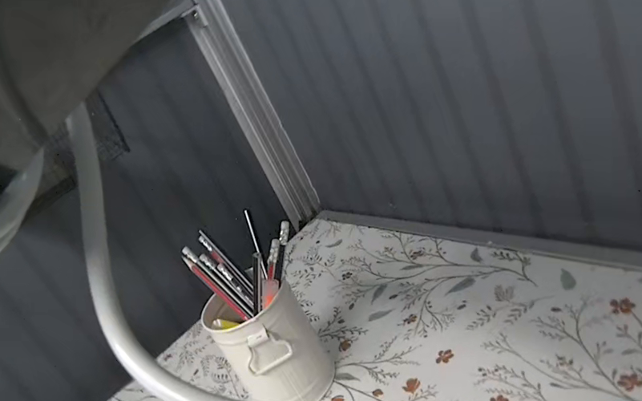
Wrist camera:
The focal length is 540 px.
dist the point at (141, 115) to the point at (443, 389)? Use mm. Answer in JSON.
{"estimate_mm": 565}
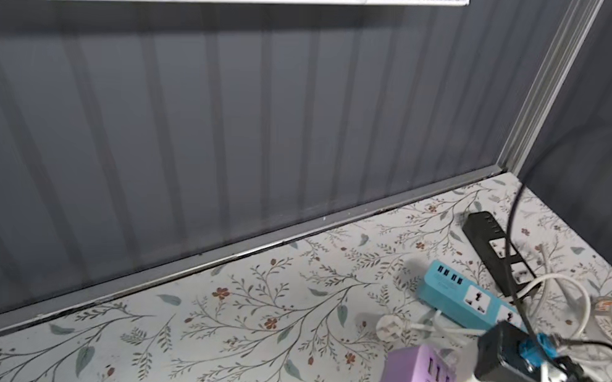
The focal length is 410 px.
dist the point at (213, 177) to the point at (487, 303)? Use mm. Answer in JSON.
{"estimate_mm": 389}
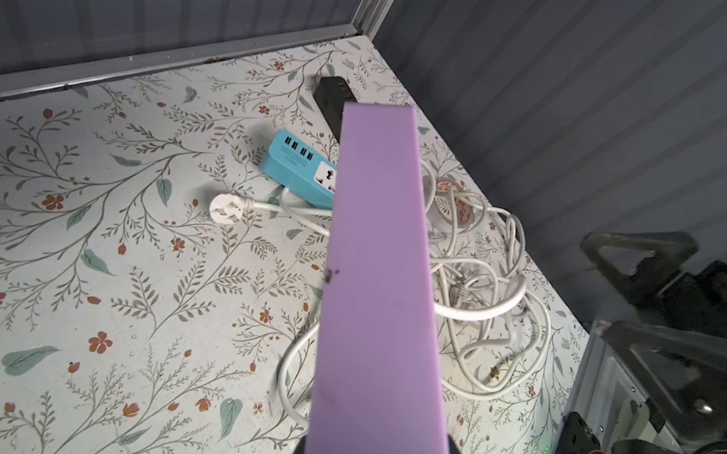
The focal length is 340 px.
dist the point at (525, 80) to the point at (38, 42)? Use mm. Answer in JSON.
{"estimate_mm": 640}
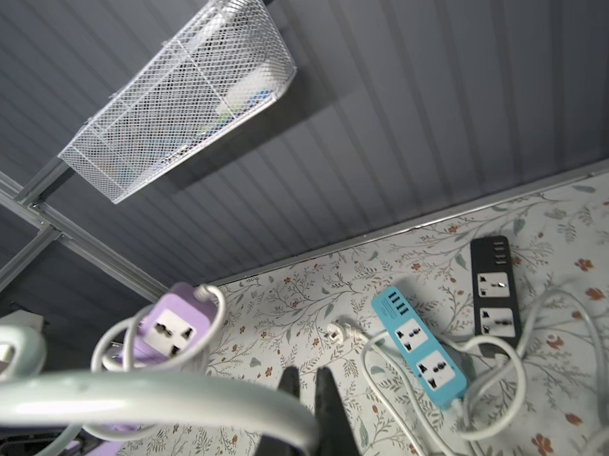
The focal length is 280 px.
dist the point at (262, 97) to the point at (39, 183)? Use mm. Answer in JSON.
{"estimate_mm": 670}
